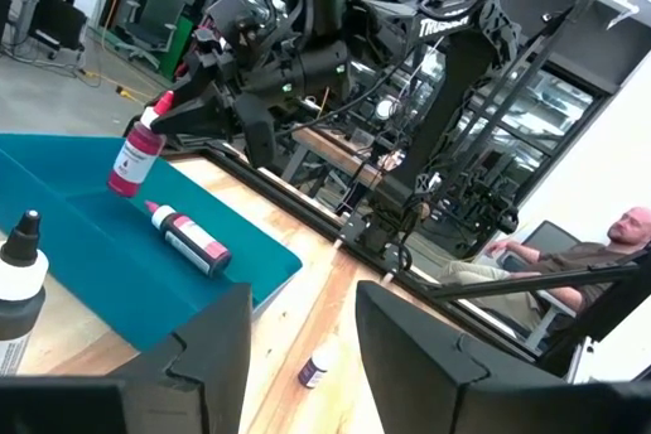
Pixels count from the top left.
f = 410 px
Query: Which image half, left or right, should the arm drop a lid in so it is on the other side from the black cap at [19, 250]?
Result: Right.
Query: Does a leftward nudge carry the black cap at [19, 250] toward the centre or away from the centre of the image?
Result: Away from the centre.
